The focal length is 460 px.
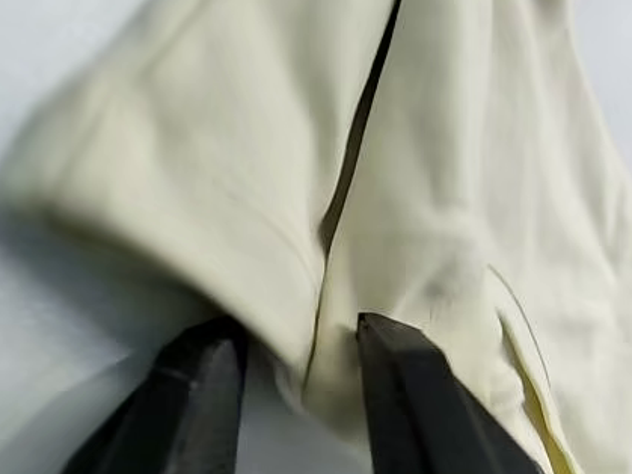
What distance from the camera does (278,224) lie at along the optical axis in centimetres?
8.8

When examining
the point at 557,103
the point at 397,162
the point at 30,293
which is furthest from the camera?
the point at 557,103

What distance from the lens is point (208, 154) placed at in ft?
0.263

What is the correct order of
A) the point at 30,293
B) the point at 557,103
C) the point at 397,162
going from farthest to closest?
the point at 557,103 → the point at 397,162 → the point at 30,293

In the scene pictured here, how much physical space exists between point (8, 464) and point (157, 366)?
0.028 m

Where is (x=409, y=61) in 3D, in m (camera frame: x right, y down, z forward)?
(0.023, -0.042, 0.118)

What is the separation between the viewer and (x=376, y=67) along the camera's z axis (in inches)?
4.61

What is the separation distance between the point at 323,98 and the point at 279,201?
2.6cm

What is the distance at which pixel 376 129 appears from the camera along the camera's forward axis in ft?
0.373

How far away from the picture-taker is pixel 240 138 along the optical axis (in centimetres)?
8.5

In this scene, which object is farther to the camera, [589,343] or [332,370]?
[589,343]

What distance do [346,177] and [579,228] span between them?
0.162 metres

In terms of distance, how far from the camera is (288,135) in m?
0.095

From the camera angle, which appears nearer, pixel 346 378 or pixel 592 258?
pixel 346 378

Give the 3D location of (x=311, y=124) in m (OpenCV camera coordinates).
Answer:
(-0.001, -0.023, 0.099)

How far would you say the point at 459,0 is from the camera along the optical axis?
0.123 metres

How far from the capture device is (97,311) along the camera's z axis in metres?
0.076

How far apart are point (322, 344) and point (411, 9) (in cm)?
8.4

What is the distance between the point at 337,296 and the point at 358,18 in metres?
0.061

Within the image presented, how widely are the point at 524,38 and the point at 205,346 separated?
163 mm

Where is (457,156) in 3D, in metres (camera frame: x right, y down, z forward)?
(0.034, -0.019, 0.115)

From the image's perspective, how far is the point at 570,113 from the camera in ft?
0.689

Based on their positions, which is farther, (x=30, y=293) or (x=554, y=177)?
(x=554, y=177)
